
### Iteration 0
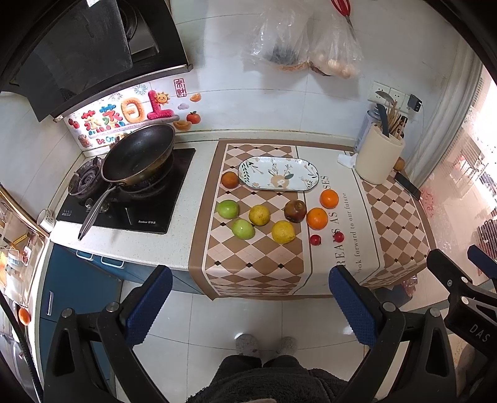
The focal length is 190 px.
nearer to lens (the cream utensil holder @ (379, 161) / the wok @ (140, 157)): cream utensil holder
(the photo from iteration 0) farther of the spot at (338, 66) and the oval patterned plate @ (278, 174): oval patterned plate @ (278, 174)

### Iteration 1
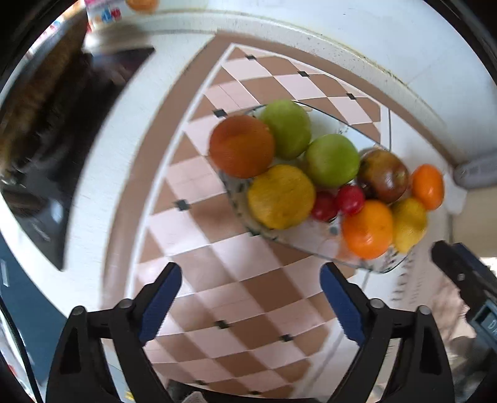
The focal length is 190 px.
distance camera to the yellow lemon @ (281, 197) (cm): 14.9
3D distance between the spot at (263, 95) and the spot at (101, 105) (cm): 25.1
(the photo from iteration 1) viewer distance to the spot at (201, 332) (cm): 19.1
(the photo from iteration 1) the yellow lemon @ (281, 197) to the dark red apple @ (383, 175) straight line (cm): 11.7
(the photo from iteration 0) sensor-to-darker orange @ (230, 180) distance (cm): 59.5
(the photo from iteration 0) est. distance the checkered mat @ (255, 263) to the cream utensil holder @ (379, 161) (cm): 55.2
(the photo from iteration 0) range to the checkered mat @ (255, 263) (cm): 48.5
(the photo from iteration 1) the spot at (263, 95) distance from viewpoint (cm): 21.6
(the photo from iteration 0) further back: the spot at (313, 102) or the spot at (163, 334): spot at (163, 334)
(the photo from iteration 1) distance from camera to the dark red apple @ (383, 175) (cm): 15.9
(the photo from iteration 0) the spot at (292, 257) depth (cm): 49.2
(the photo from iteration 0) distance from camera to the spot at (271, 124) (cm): 73.0
